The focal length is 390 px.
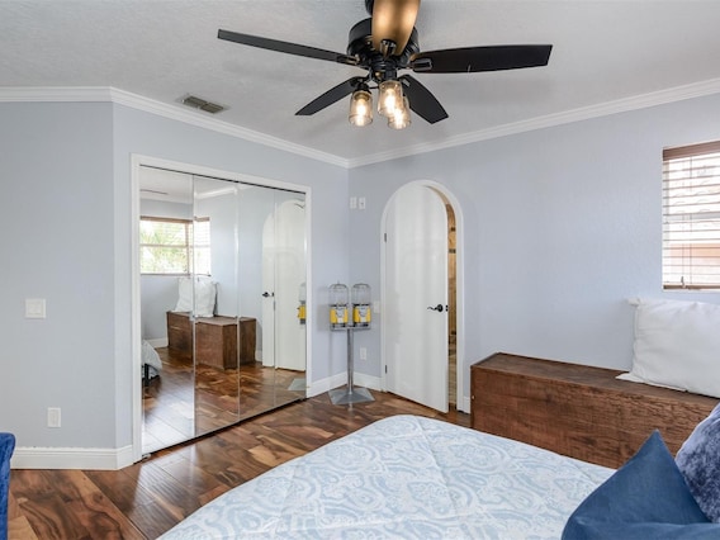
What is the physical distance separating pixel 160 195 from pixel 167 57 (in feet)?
3.26

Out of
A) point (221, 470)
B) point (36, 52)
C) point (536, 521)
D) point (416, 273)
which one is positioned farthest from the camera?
point (416, 273)

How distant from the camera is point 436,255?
136 inches

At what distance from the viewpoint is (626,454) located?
217 cm

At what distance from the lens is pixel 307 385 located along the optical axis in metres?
3.80

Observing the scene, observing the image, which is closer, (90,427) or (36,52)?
(36,52)

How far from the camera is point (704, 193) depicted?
2.49 metres

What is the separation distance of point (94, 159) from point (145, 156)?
0.95 feet

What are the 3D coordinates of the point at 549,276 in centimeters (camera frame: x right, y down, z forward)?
(147, 5, 297)

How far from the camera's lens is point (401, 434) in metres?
1.53

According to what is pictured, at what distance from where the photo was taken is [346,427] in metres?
3.12

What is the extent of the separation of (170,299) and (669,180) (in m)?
3.57

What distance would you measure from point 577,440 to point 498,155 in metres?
2.19

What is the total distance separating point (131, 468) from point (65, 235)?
1.57 m

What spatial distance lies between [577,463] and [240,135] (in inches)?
123

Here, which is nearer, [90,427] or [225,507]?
[225,507]

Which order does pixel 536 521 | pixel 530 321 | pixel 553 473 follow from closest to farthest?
pixel 536 521 → pixel 553 473 → pixel 530 321

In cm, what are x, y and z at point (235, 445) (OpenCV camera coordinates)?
(-91, 129, 284)

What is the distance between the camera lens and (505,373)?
264 cm

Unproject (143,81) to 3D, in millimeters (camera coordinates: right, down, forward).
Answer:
(-1320, -1151, 2378)

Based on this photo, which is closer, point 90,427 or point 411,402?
point 90,427

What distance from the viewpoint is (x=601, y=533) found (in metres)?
0.71

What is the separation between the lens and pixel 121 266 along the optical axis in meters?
2.56
